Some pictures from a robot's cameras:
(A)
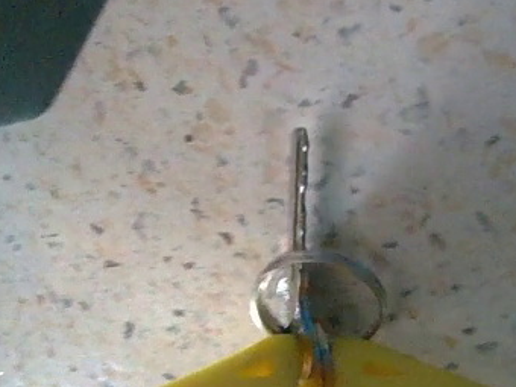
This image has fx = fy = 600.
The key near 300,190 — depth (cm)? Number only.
9.2

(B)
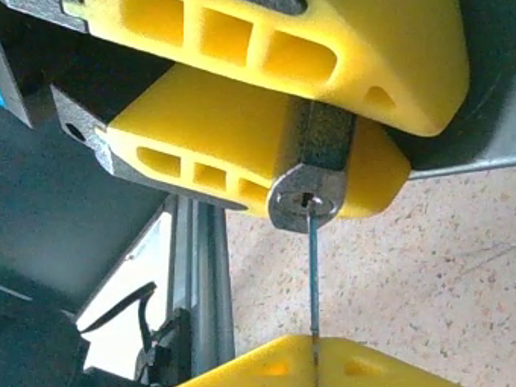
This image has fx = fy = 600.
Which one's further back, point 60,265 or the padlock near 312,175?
point 60,265

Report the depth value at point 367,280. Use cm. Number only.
32.3

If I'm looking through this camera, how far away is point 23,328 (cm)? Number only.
37.2

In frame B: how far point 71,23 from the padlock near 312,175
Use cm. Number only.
4.6

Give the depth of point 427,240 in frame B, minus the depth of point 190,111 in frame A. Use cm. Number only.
19.6

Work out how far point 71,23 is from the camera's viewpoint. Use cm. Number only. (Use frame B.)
9.6

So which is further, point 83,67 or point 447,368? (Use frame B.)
point 447,368

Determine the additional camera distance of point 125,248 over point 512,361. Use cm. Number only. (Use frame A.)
3.4

